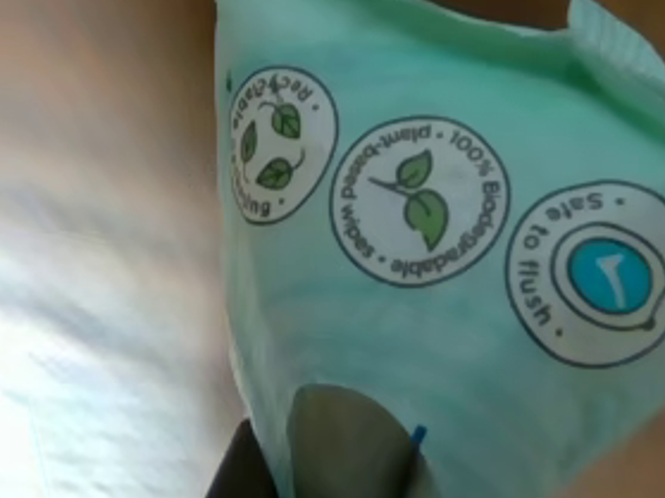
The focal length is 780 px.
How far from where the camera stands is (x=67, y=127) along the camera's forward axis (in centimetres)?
12.9

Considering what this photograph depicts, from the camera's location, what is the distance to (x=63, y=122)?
128mm

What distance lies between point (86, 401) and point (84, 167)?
1.77 inches

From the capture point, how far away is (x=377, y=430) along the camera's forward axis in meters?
0.077

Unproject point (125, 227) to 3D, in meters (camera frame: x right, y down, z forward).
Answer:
(-0.037, -0.004, 0.136)

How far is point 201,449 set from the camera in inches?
6.05

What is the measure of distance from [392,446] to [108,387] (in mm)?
85

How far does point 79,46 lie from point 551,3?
8.2cm

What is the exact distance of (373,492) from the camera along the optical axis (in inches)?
2.92

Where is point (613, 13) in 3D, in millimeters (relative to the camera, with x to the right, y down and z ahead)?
(51, -43, 139)

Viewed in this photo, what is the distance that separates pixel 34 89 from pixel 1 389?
0.056 m

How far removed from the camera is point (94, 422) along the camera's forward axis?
5.82 inches

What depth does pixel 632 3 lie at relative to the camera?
0.456 ft

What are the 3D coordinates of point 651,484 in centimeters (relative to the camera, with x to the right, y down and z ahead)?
(7.2, 5.3, 17.7)

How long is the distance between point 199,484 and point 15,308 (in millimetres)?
50

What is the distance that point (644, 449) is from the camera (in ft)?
0.569

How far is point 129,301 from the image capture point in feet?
0.462
